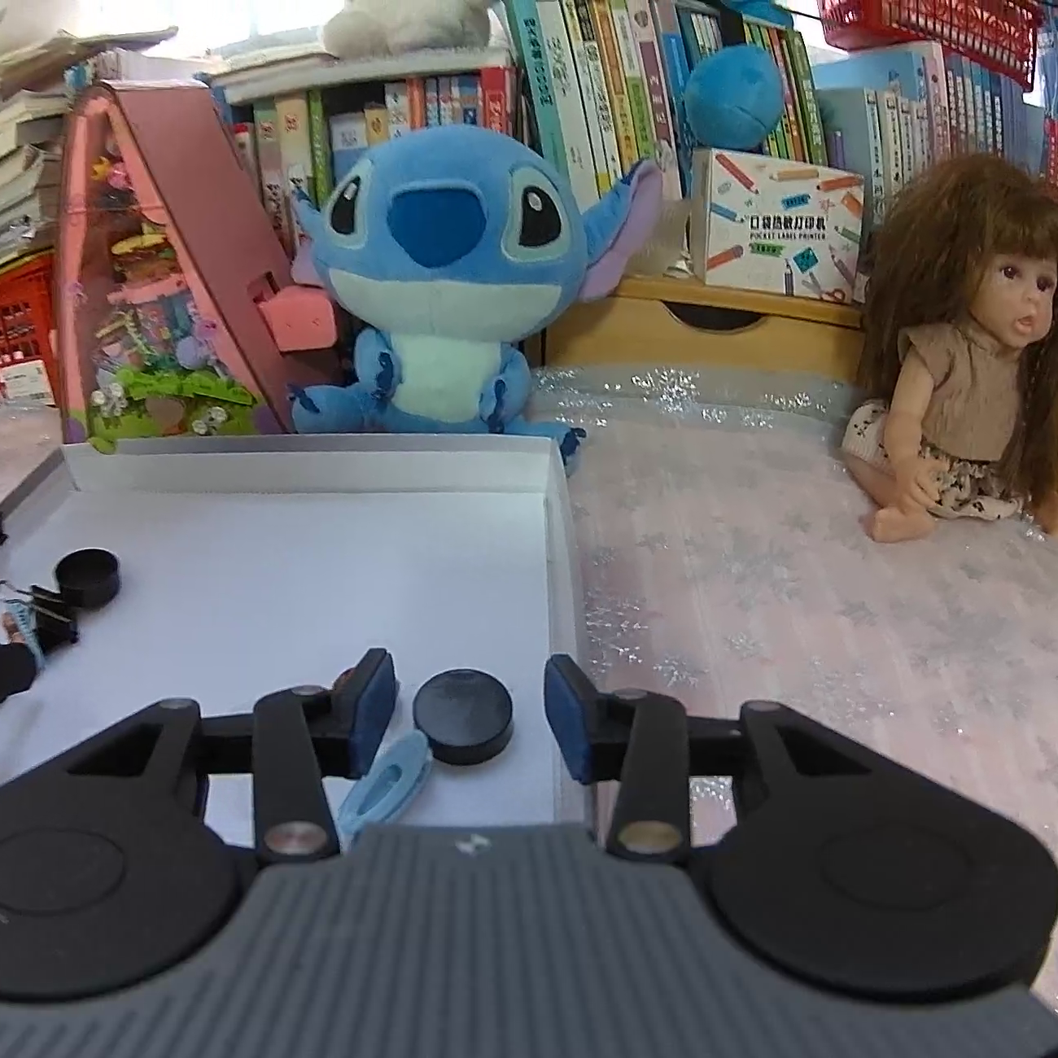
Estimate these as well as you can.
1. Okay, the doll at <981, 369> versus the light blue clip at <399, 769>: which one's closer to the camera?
The light blue clip.
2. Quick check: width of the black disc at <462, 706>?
~3.2 centimeters.
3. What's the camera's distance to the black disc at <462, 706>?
~19.4 centimeters.
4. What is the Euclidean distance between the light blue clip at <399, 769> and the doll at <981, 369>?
~38.2 centimeters.
